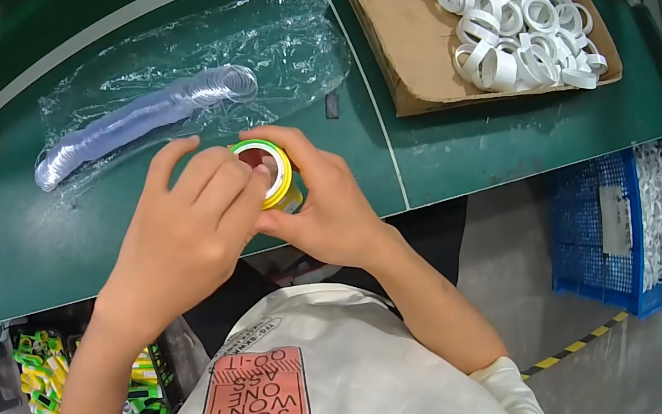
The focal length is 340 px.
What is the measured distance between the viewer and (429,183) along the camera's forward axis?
40.9cm

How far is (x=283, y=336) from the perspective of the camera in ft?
1.274

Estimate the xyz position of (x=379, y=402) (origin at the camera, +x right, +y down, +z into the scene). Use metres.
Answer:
(0.045, 0.152, 0.235)

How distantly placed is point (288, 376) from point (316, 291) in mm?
244

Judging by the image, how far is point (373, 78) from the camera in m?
0.409

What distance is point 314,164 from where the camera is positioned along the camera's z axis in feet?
0.786

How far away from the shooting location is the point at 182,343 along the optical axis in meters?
1.072

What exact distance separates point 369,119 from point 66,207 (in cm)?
43.9

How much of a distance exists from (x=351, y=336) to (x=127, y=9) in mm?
584

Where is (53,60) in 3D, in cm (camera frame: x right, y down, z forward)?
(-45.5, -27.7, 39.7)

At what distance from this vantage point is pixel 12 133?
38.5 cm

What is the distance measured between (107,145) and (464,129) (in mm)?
463

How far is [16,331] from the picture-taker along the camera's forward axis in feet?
3.228

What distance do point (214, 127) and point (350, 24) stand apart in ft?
0.756

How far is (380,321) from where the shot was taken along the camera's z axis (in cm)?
39.1

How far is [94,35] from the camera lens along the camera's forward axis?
40.5cm

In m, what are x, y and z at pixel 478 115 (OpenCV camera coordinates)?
(0.200, -0.124, 0.412)
